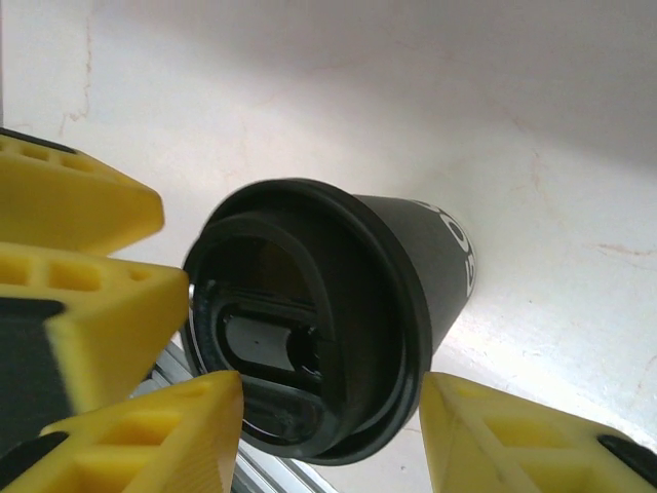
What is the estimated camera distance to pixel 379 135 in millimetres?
213

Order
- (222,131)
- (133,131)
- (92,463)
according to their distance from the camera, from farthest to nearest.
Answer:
(133,131) > (222,131) > (92,463)

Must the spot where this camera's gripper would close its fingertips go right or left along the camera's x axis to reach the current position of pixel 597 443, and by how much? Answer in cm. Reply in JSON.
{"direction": "right", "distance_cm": 4.1}

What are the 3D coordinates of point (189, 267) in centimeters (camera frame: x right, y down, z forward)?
(-4.1, 0.6, 12.1)

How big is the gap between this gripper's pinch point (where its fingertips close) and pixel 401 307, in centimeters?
2.6

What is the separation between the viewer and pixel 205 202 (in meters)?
0.301

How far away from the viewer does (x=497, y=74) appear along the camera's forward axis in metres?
0.176

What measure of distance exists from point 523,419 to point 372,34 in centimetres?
19.5

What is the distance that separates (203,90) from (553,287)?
0.823ft

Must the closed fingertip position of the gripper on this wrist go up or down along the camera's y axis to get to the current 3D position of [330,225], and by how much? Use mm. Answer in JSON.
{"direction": "up", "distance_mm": 39}

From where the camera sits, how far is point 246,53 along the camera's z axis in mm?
257

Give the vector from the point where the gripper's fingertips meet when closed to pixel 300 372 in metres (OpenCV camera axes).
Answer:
(-0.008, -0.001, 0.009)

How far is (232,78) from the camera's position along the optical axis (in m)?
0.267

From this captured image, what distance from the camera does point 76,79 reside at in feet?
1.257

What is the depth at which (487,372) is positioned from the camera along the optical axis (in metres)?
0.199

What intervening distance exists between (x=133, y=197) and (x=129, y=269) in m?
0.054

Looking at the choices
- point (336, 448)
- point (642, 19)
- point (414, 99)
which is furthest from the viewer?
point (414, 99)

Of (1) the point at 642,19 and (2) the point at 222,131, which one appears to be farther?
(2) the point at 222,131

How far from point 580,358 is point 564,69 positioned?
123 mm

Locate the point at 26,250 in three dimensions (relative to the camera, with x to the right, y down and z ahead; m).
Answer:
(-0.064, 0.001, 0.086)

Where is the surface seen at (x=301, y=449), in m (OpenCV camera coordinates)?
(-0.007, 0.054, 0.106)

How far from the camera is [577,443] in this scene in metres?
0.062

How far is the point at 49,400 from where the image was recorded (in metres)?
0.077

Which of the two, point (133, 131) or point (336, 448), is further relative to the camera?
point (133, 131)

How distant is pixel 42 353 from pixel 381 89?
0.187 metres

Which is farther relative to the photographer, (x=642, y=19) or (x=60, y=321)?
(x=642, y=19)

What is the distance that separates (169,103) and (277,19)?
0.385ft
